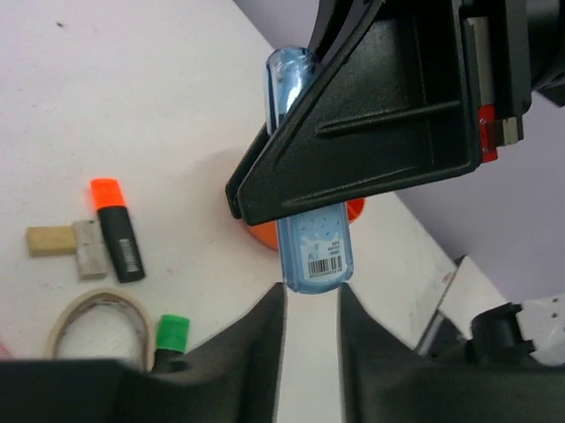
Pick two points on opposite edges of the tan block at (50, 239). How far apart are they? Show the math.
Real size ≈ 2.4 cm
Edge pixels: (50, 227), (51, 256)
Size in the image = √((51 - 50)² + (256 - 227)²) = 29 px
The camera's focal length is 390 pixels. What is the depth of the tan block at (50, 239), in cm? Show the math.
Distance from the camera = focal length · real size / size in the image = 390 · 2.4 / 29 = 32.3 cm
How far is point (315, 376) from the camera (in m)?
0.43
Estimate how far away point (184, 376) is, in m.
0.07
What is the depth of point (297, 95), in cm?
13.8
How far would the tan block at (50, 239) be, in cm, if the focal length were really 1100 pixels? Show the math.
Distance from the camera = focal length · real size / size in the image = 1100 · 2.4 / 29 = 91.0 cm
